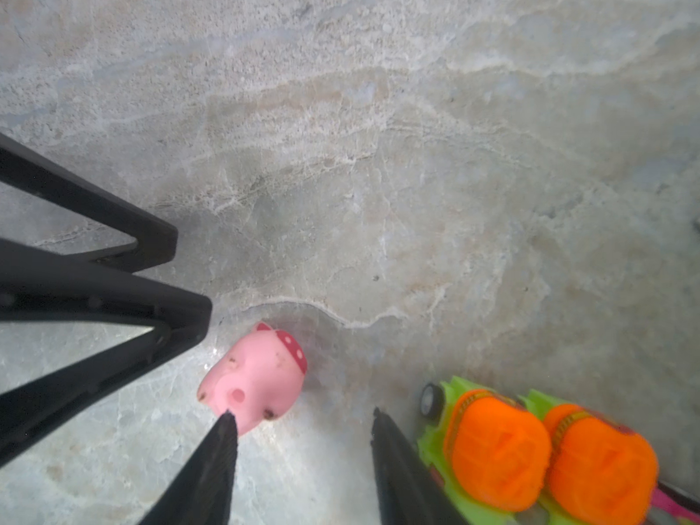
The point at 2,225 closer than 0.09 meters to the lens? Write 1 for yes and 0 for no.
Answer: 0
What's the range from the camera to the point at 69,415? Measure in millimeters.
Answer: 63 millimeters.
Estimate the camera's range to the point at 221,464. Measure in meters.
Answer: 0.072 meters.
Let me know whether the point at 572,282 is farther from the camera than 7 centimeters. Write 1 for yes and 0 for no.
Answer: 1
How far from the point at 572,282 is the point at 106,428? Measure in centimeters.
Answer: 21.8 centimeters.
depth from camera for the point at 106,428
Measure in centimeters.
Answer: 12.5 centimeters.
